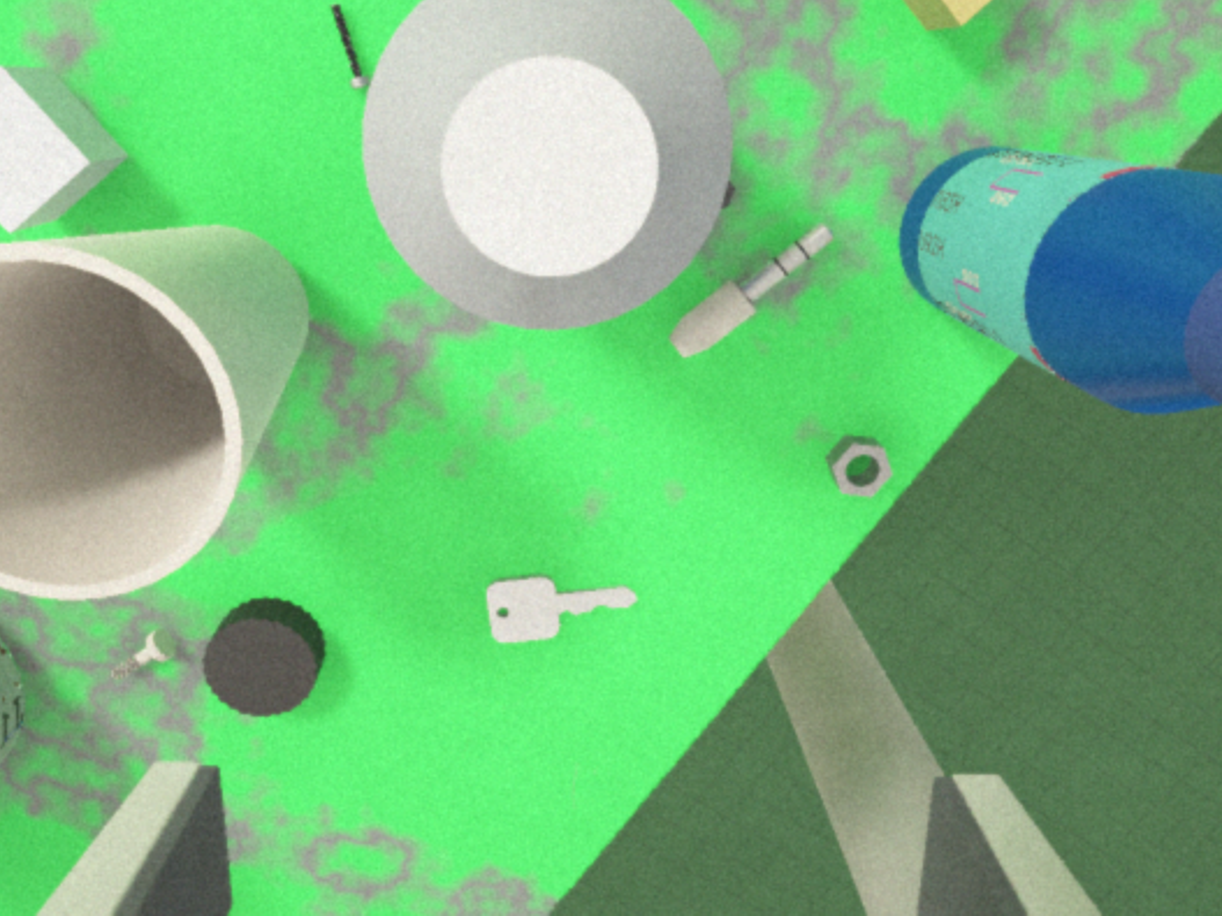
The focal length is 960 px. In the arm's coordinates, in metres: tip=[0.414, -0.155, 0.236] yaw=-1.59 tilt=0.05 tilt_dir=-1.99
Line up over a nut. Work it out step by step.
Nut: pixel (868, 476)
Where the gripper would land: (555, 374)
Gap right in the picture ≈ 0.096 m
Gap up in the picture ≈ -0.031 m
Picture right, in the arm's axes = (cos(yaw), sin(yaw)) = (cos(-1.59), sin(-1.59)) = (-0.019, -1.000)
Picture up, in the arm's axes = (-sin(yaw), cos(yaw)) = (1.000, -0.019)
Move = gap right × picture right + gap up × picture up = 0.096 × (-0.019, -1.000) + (-0.031) × (1.000, -0.019) = (-0.033, -0.095) m
Goal = tip + move = (0.414, -0.155) + (-0.033, -0.095) = (0.381, -0.250) m
Distance to move = √((-0.033)² + (-0.095)²) = 0.101 m
Lined up already (within 0.02 m)? 0.101 ≥ 0.02, so no
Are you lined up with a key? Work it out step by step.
Key: pixel (543, 606)
Where the gripper would land: (555, 374)
Gap right in the picture ≈ -0.003 m
Gap up in the picture ≈ -0.075 m
Picture right, in the arm's axes = (cos(yaw), sin(yaw)) = (cos(-1.59), sin(-1.59)) = (-0.019, -1.000)
Picture up, in the arm's axes = (-sin(yaw), cos(yaw)) = (1.000, -0.019)
Move = gap right × picture right + gap up × picture up = -0.003 × (-0.019, -1.000) + (-0.075) × (1.000, -0.019) = (-0.075, 0.004) m
Goal = tip + move = (0.414, -0.155) + (-0.075, 0.004) = (0.339, -0.151) m
Distance to move = √((-0.075)² + 0.004²) = 0.075 m
Lined up (within 0.02 m)? 0.075 ≥ 0.02, so no
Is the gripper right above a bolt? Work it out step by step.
Bolt: pixel (348, 49)
Where the gripper would land: (555, 374)
Gap right in the picture ≈ -0.055 m
Gap up in the picture ≈ 0.090 m
Picture right, in the arm's axes = (cos(yaw), sin(yaw)) = (cos(-1.59), sin(-1.59)) = (-0.019, -1.000)
Picture up, in the arm's axes = (-sin(yaw), cos(yaw)) = (1.000, -0.019)
Move = gap right × picture right + gap up × picture up = -0.055 × (-0.019, -1.000) + 0.090 × (1.000, -0.019) = (0.091, 0.053) m
Goal = tip + move = (0.414, -0.155) + (0.091, 0.053) = (0.505, -0.102) m
Distance to move = √(0.091² + 0.053²) = 0.105 m
Lined up (within 0.02 m)? 0.105 ≥ 0.02, so no
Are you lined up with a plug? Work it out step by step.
Plug: pixel (736, 300)
Where the gripper would land: (555, 374)
Gap right in the picture ≈ 0.051 m
Gap up in the picture ≈ 0.025 m
Picture right, in the arm's axes = (cos(yaw), sin(yaw)) = (cos(-1.59), sin(-1.59)) = (-0.019, -1.000)
Picture up, in the arm's axes = (-sin(yaw), cos(yaw)) = (1.000, -0.019)
Move = gap right × picture right + gap up × picture up = 0.051 × (-0.019, -1.000) + 0.025 × (1.000, -0.019) = (0.024, -0.051) m
Goal = tip + move = (0.414, -0.155) + (0.024, -0.051) = (0.438, -0.206) m
Distance to move = √(0.024² + (-0.051)²) = 0.056 m
Lined up (within 0.02 m)? 0.056 ≥ 0.02, so no
